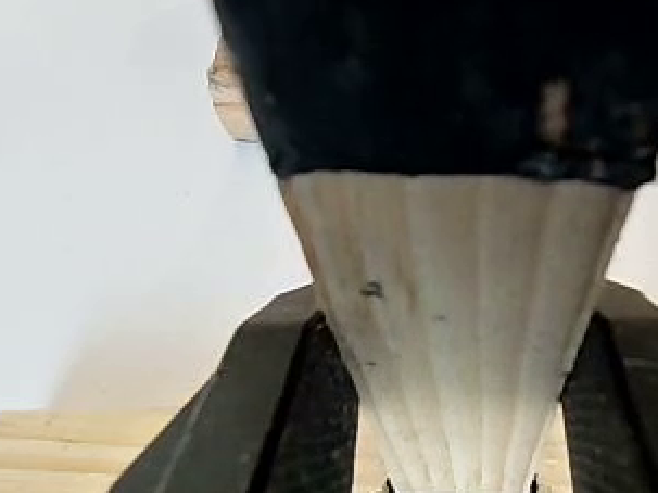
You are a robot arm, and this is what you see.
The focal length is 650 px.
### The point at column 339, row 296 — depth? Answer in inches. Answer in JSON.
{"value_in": 2.5}

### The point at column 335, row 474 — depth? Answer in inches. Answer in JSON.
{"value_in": 3.2}

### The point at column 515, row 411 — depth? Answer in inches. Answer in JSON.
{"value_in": 3.1}

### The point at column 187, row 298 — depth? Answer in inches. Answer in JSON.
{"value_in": 6.8}

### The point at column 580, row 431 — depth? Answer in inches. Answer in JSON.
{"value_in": 3.1}

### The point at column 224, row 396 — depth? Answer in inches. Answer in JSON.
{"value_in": 2.7}

